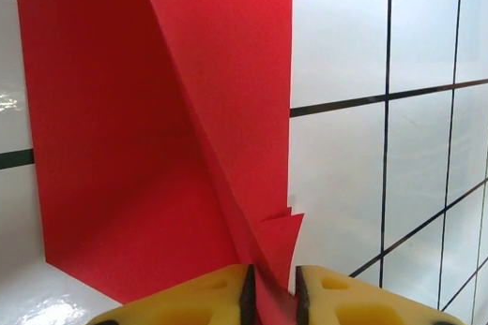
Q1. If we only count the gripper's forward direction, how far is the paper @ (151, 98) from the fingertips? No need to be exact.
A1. That'd be 4 centimeters.

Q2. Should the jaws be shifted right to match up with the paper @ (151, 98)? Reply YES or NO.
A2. NO.

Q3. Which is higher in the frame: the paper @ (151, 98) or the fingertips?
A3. In the frame, the paper @ (151, 98) appears higher than the fingertips.

